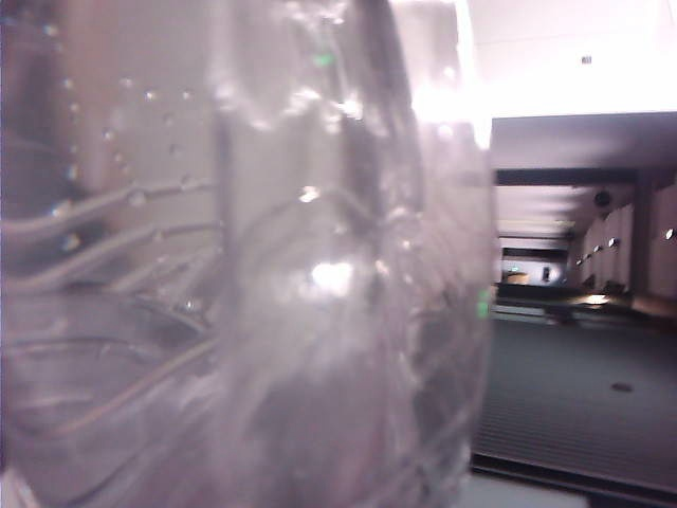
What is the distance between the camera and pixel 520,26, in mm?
approximately 4570 millimetres
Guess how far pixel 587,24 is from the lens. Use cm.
approximately 438.4 centimetres
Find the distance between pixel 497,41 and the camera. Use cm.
approximately 463.0 centimetres
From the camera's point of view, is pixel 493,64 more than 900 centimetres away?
no
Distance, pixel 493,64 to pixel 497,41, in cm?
approximately 21.8 centimetres
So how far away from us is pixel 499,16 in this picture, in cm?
approximately 463.0 centimetres
